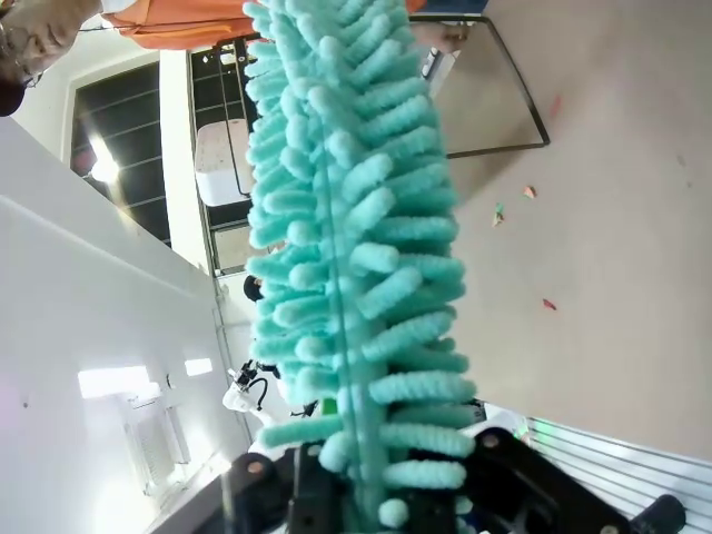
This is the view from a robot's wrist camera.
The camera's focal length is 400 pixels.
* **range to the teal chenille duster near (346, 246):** 116 mm
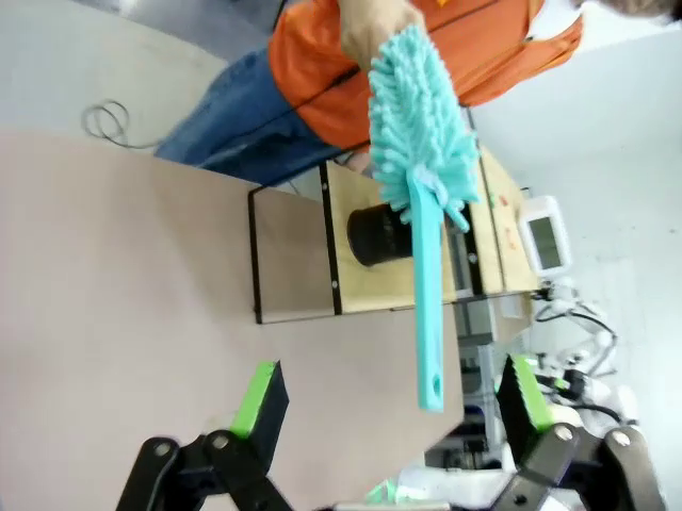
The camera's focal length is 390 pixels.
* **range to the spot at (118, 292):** 398 mm
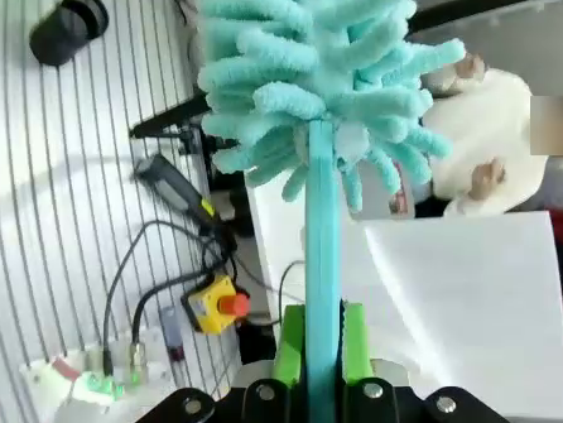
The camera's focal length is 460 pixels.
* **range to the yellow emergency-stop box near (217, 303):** 745 mm
